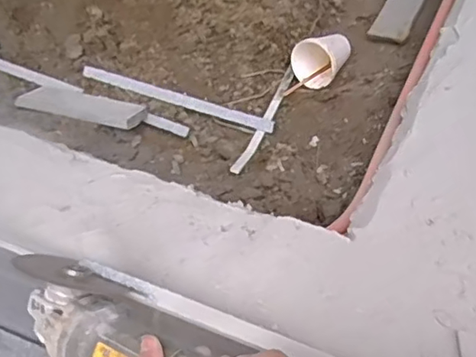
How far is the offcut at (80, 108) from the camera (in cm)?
86.1
